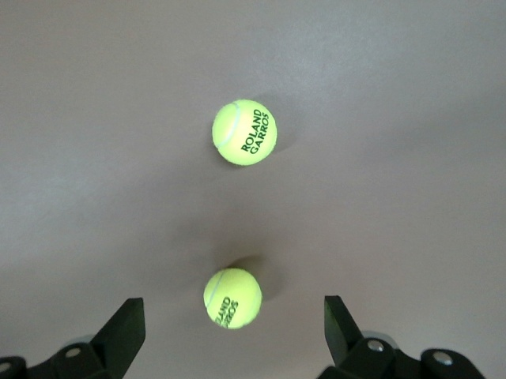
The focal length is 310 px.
How big is the gap between the gripper tips and the tennis ball at (245,132)? Measure in inches. About 7.0 inches.
